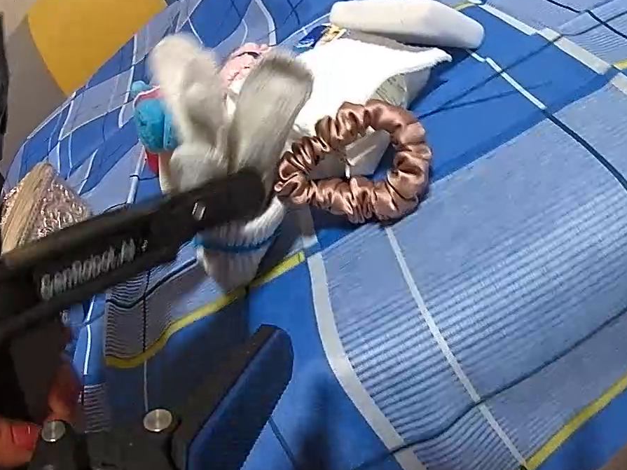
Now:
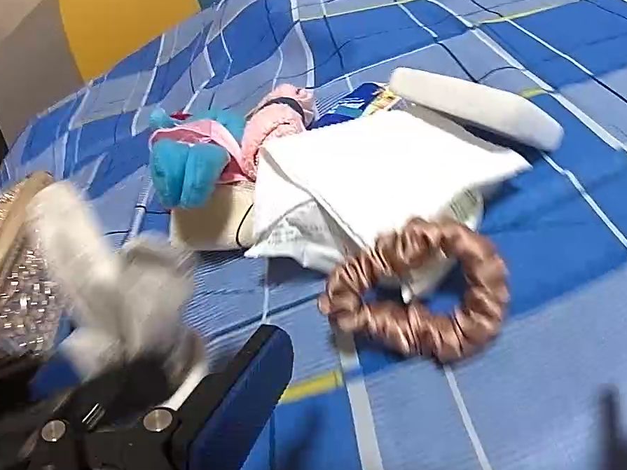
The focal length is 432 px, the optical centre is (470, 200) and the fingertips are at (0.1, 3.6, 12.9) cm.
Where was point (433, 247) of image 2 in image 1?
[361, 123]
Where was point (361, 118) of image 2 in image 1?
[310, 50]
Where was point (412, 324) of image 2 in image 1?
[353, 192]
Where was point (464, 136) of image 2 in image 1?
[396, 46]
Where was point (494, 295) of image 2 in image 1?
[416, 152]
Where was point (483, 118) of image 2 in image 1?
[410, 27]
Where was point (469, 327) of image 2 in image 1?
[398, 183]
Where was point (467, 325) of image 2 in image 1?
[396, 182]
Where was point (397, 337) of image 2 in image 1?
[341, 203]
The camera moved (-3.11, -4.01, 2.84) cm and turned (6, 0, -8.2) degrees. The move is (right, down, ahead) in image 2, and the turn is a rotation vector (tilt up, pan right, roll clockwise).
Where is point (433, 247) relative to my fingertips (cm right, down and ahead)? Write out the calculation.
In image 1: (361, 123)
Lens distortion: small
Without the rotation = (361, 123) rotated by (-6, 0, 8.2) degrees = (371, 154)
Disparity in y = 154 - 247 = -93 px
Pixels from centre = 154 - 200 = -46 px
Depth = (focal length * move down - pixels from centre * move ahead) / disparity = (432 * (-4.01) - (-46) * 2.84) / (-93) = (-1732.32 - (-130.64)) / (-93) = -1601.68 / (-93) = 17.2 cm
Right of the camera = (x - centre x) * depth / focal length = (433 - 470) * 17.2 / 432 = -1.5 cm
Down from the camera = (y - centre y) * depth / focal length = (247 - 200) * 17.2 / 432 = 1.9 cm
From the fingertips = (right, down, depth) - fingertips = (-1.5, 1.9, 17.2) - (0.1, 3.6, 12.9) = (-1.6, -1.7, 4.3) cm
Between the fingers? no
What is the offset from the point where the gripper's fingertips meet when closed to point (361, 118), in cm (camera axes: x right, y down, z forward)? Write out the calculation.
In image 1: (310, 50)
Lens distortion: too large to triangulate
Depth by eye ~ 25.4 cm
Right of the camera ~ -6.6 cm
Down from the camera ~ -5.0 cm
From the fingertips = (right, down, depth) - fingertips = (-6.6, -5.0, 25.4) - (0.1, 3.6, 12.9) = (-6.7, -8.6, 12.5) cm
Between the fingers? no
